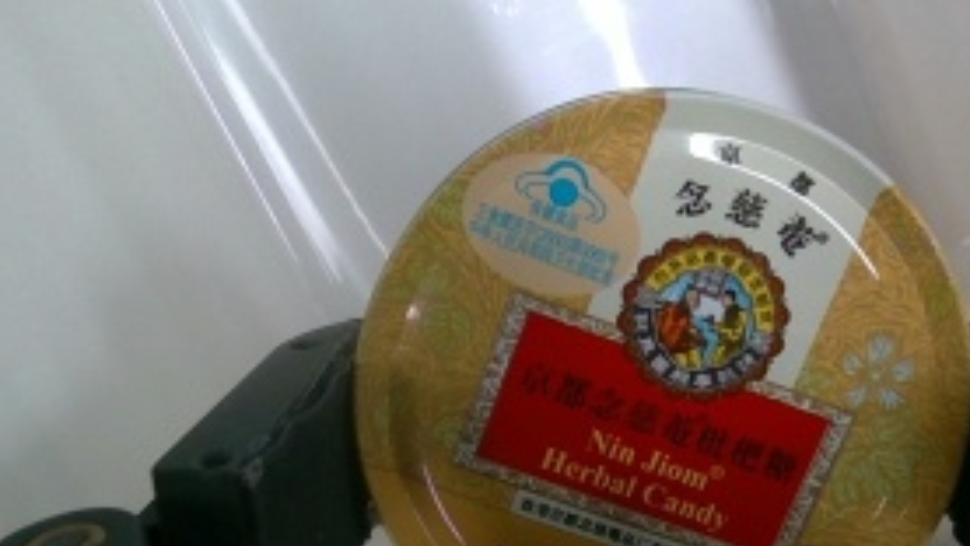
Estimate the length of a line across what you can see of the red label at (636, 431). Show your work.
Physical span ~ 3.1 cm
Opposite edges: (501, 382), (800, 492)
Apparent span = sqrt((800 - 501)**2 + (492 - 382)**2) = 319 px
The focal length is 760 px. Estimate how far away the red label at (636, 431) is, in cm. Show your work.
Distance = focal length * physical span / apparent span = 760 * 3.1 / 319 = 7.4 cm
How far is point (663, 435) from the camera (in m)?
0.073
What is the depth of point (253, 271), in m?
0.187
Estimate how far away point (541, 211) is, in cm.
6.8
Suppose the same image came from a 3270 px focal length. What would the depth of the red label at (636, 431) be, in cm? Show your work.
Distance = focal length * physical span / apparent span = 3270 * 3.1 / 319 = 31.8 cm
